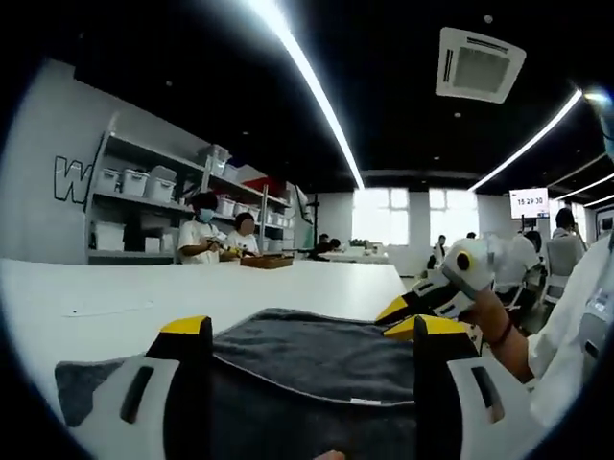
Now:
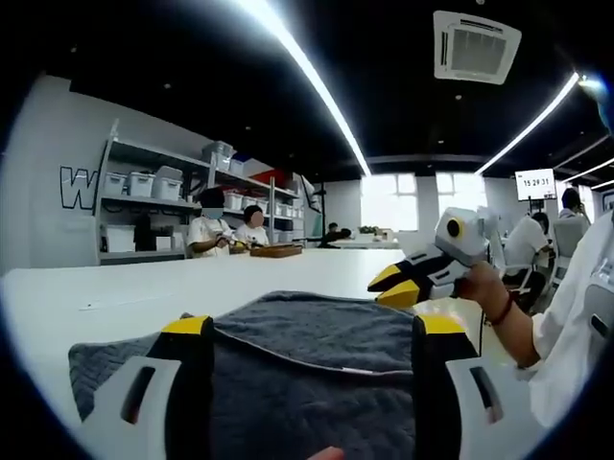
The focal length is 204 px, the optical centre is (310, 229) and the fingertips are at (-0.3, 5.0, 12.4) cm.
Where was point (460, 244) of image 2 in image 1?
[469, 278]
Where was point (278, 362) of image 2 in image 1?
[279, 392]
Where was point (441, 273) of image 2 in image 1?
[447, 307]
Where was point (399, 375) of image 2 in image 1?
[407, 405]
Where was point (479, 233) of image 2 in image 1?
[487, 267]
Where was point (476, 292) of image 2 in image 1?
[478, 317]
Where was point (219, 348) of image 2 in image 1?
[215, 374]
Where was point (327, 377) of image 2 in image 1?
[332, 407]
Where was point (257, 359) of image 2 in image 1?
[256, 389]
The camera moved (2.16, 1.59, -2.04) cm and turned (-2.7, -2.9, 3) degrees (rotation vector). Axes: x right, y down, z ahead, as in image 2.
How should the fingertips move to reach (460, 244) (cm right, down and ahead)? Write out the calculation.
Match in image 1: (469, 278)
Lens distortion: too large to triangulate
Depth by eye ≈ 20.4 cm
Right of the camera ≈ 18.9 cm
Down from the camera ≈ 2.0 cm
From the fingertips = (right, down, depth) − fingertips = (18.9, 2.0, 20.4) − (-0.3, 5.0, 12.4) = (19.2, -3.0, 8.0) cm
Between the fingers? no
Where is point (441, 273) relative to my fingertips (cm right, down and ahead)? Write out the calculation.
Match in image 1: (447, 307)
Lens distortion: too large to triangulate
Depth by eye ≈ 20.7 cm
Right of the camera ≈ 16.0 cm
Down from the camera ≈ 5.4 cm
From the fingertips = (right, down, depth) − fingertips = (16.0, 5.4, 20.7) − (-0.3, 5.0, 12.4) = (16.3, 0.4, 8.3) cm
Between the fingers? no
